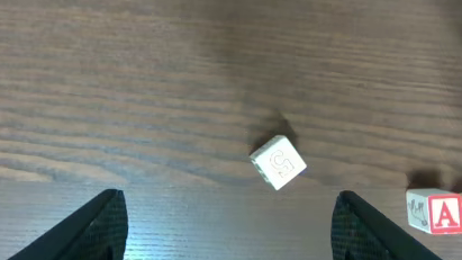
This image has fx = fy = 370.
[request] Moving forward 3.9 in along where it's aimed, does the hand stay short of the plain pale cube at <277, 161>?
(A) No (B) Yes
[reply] B
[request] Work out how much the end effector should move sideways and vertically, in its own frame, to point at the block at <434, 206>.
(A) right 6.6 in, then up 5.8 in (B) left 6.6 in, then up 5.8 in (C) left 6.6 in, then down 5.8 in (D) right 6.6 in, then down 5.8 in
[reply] D
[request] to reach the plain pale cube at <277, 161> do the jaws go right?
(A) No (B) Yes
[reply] B
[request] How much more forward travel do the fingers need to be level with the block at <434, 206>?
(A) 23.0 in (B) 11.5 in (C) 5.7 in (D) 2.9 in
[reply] C
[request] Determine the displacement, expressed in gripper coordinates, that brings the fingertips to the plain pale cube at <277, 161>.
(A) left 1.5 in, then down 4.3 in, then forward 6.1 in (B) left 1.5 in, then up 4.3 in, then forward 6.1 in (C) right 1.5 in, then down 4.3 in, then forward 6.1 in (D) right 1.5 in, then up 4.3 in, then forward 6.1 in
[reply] C
